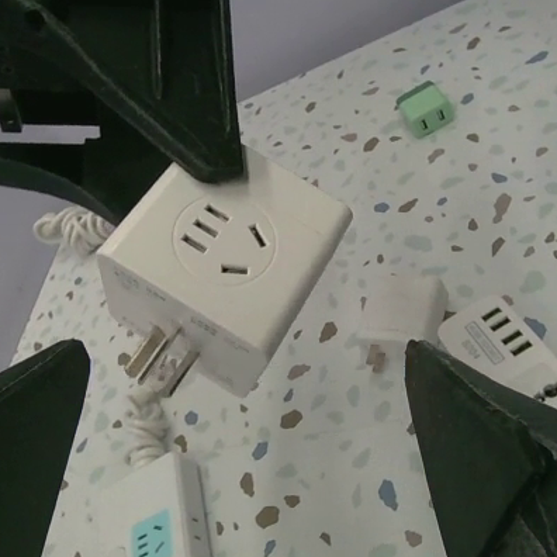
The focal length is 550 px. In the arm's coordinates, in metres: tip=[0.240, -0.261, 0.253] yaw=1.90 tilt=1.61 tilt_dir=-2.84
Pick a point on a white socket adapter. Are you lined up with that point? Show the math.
White socket adapter: at (211, 265)
Where the gripper would land if lowered vertically: (254, 361)
Gap right in the picture ≈ -0.004 m
Gap up in the picture ≈ 0.025 m
Picture right, in the arm's axes = (cos(yaw), sin(yaw)) = (cos(1.90), sin(1.90)) = (-0.323, 0.946)
Picture up, in the arm's axes = (-sin(yaw), cos(yaw)) = (-0.946, -0.323)
Move = gap right · picture right + gap up · picture up = -0.004 · (-0.323, 0.946) + 0.025 · (-0.946, -0.323) = (-0.022, -0.012) m
New position = tip + move = (0.240, -0.261) + (-0.022, -0.012) = (0.218, -0.273) m
Length of the move = √((-0.022)² + (-0.012)²) = 0.025 m
Lined up (within 0.02 m)? 0.025 ≥ 0.02, so no
